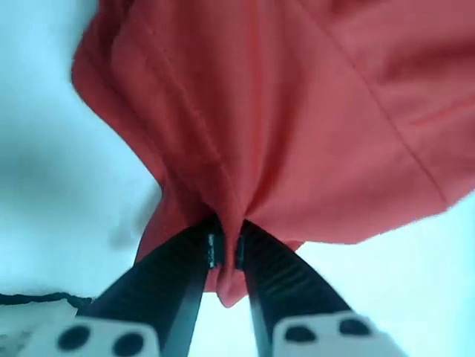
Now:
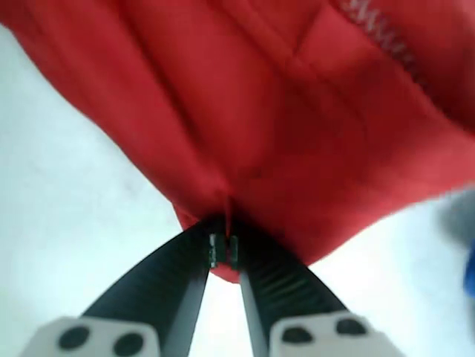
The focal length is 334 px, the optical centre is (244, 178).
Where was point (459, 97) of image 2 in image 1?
out of view
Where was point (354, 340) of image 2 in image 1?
on the gripper
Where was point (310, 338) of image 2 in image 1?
on the gripper
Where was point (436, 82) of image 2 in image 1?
out of view
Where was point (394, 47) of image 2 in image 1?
out of view
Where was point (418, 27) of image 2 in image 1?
out of view
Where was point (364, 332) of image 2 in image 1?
on the gripper
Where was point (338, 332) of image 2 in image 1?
on the gripper
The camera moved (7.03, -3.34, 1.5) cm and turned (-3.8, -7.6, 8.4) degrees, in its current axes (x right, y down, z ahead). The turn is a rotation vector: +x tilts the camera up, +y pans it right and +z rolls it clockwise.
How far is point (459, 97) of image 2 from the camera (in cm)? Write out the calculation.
Same point in image 1: out of view, so can't triangulate
Depth by eye ≈ 10.4 cm
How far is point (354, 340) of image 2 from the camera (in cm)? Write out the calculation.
Same point in image 1: it moves with the camera, so can't triangulate
Depth by eye ≈ 7.2 cm
